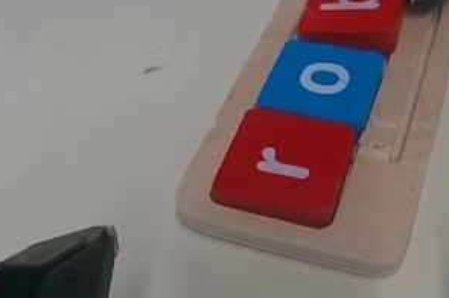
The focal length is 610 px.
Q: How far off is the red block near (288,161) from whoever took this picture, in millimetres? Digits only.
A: 151
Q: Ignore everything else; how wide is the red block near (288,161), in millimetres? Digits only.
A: 30
